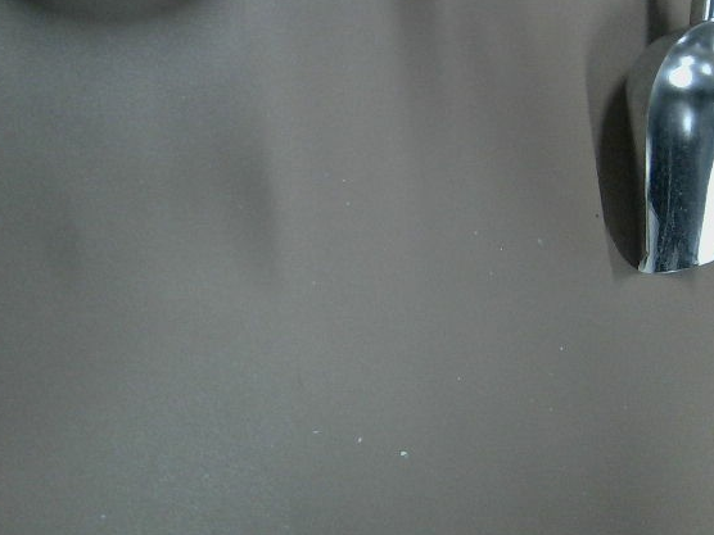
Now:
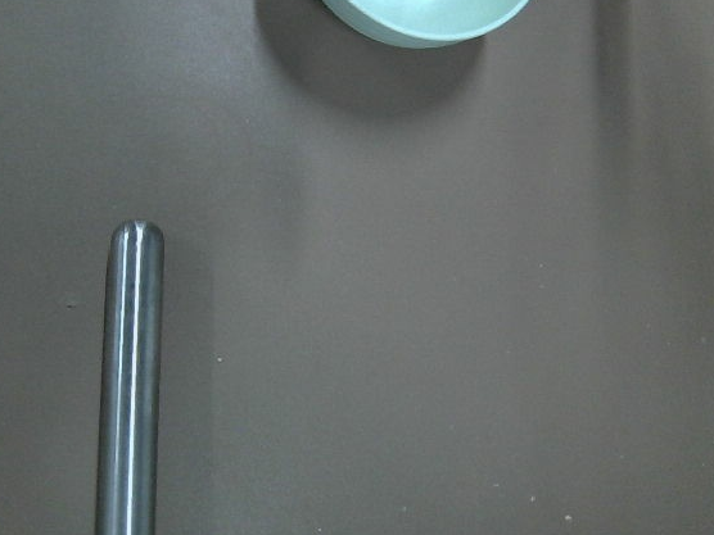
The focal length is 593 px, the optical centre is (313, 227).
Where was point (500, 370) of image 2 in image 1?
[306, 303]
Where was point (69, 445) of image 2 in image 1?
out of view
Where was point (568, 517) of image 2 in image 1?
[403, 453]
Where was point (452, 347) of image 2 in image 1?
[245, 285]
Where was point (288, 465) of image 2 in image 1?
[49, 448]
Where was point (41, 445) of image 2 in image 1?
out of view
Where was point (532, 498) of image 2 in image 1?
[359, 439]
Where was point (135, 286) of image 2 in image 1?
out of view
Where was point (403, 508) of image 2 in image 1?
[205, 474]
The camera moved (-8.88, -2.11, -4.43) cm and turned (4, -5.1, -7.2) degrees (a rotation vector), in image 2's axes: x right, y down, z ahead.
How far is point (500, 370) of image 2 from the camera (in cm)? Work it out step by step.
In image 1: (306, 303)
Lens distortion: small
Corrected for the turn = (306, 303) rotated by (-4, 5.1, 7.2) degrees = (347, 347)
Parallax in x = 347 - 500 = -153 px
Pixels from centre = 347 - 313 = 34 px
Depth = (focal length · move right - pixels from centre · move ahead) / parallax = (593 · (-8.88) - 34 · (-4.43)) / (-153) = (-5265.84 - (-150.62)) / (-153) = -5115.22 / (-153) = 33.4 cm
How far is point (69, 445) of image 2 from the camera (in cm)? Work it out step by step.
In image 1: out of view, so can't triangulate
Estimated depth ≈ 27.4 cm
